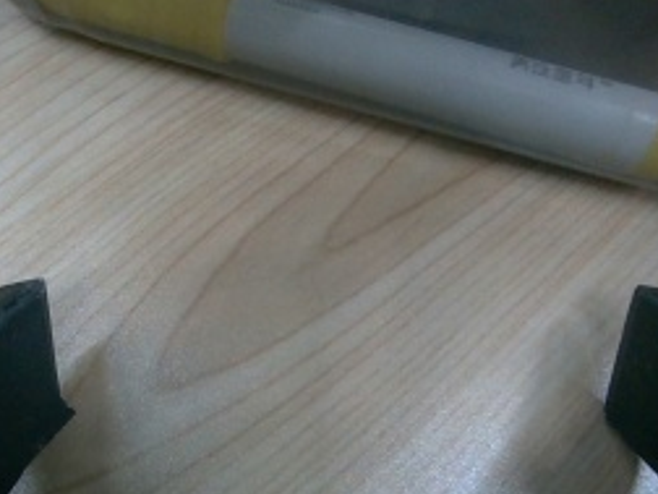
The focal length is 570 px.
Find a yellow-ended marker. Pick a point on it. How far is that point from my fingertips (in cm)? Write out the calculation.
Where the fingertips would meet: at (327, 322), depth ≈ 11.4 cm
Yellow-ended marker: at (578, 118), depth ≈ 10.5 cm
Ahead = object depth - fingertip depth = 10.5 - 11.4 = -0.9 cm
Right of the fingertips ≈ 4.6 cm
Down from the fingertips ≈ -3.8 cm
Straight-line distance = √(ahead² + right² + down²) = √((-0.9)² + 4.6² + (-3.8)²) = 6.0 cm
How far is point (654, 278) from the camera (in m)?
0.11
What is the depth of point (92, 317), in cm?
10.5
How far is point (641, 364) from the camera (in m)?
0.08
